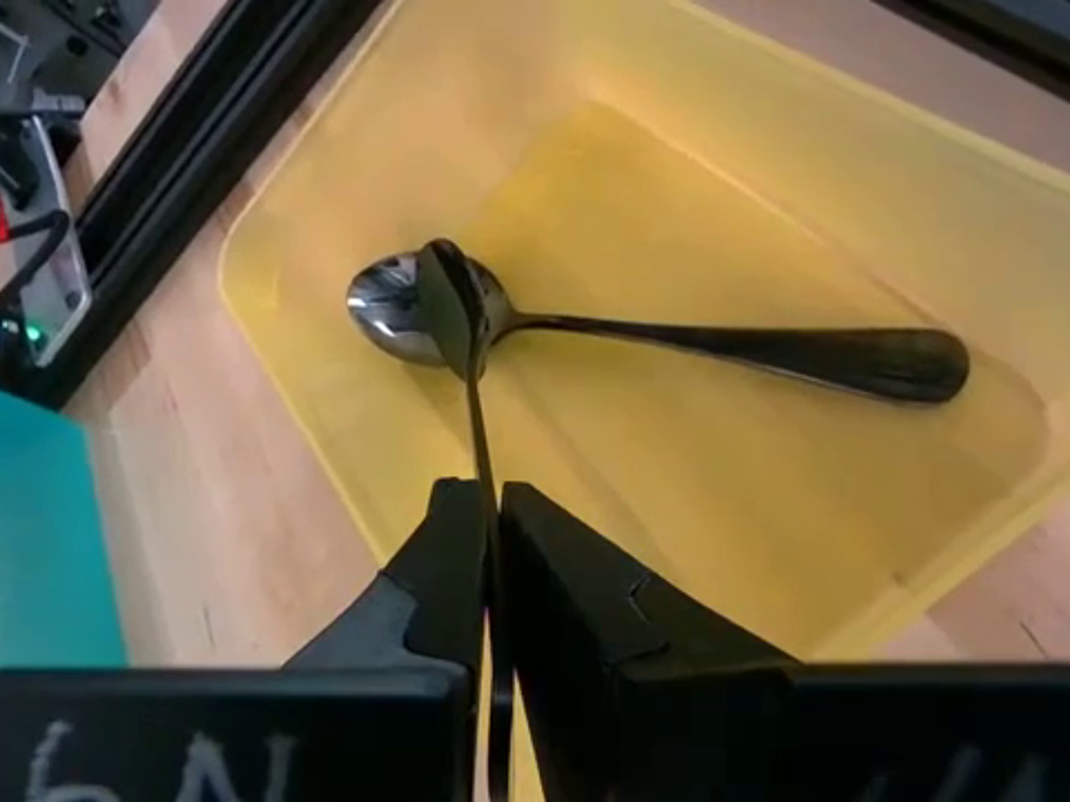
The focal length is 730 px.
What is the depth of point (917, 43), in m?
0.18
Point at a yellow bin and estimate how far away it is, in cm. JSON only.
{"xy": [676, 179], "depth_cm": 20.7}
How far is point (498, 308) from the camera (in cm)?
22.5
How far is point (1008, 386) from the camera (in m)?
0.15
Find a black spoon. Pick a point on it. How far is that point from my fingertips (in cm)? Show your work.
Where the fingertips would meet: pixel (507, 518), depth ≈ 10.9 cm
Black spoon: pixel (883, 364), depth ≈ 16.1 cm
Forward = object depth - fingertip depth = 16.1 - 10.9 = 5.2 cm
Right of the fingertips ≈ 8.9 cm
Down from the fingertips ≈ -2.5 cm
Distance = sqrt(forward^2 + right^2 + down^2) = sqrt(5.2^2 + 8.9^2 + (-2.5)^2) = 10.6 cm
